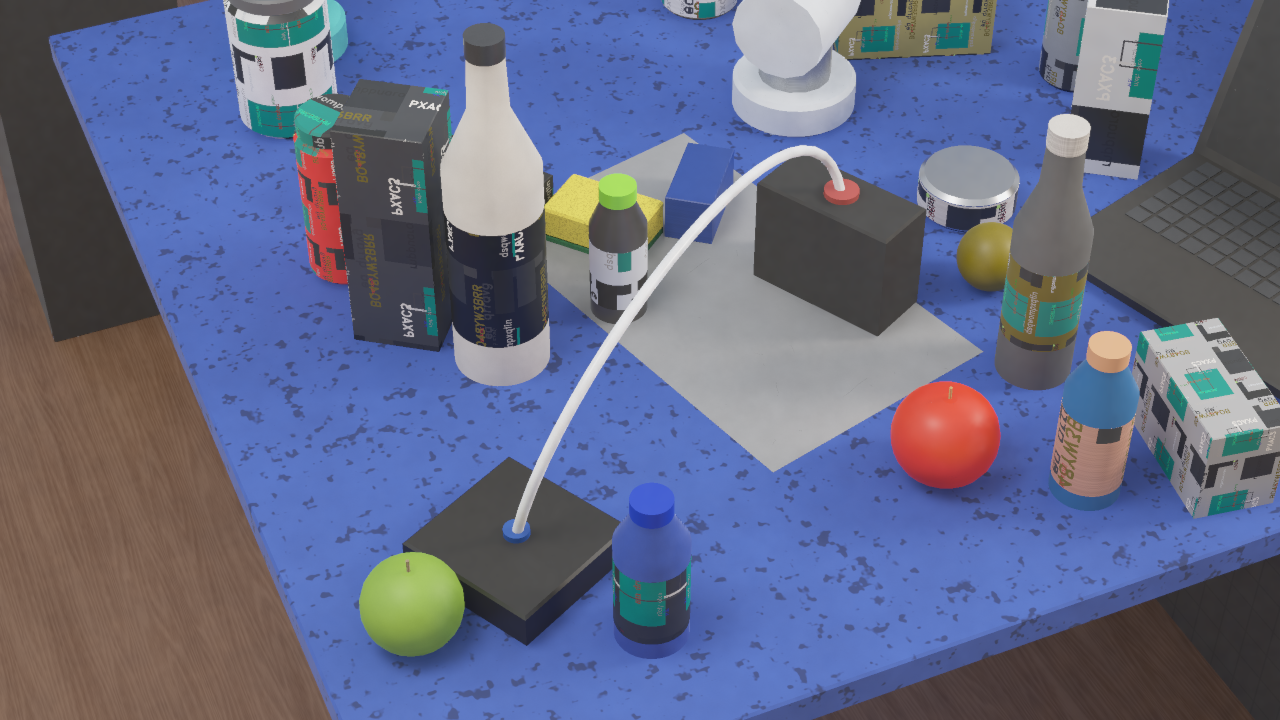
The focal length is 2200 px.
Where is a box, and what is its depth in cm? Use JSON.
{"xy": [1118, 81], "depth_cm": 186.2}
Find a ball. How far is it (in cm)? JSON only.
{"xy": [985, 255], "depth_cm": 177.2}
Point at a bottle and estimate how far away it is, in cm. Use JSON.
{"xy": [495, 226], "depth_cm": 162.0}
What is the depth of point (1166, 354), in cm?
162.9
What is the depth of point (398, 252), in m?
1.694
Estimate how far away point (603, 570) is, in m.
1.565
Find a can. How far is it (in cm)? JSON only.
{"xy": [967, 187], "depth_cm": 185.8}
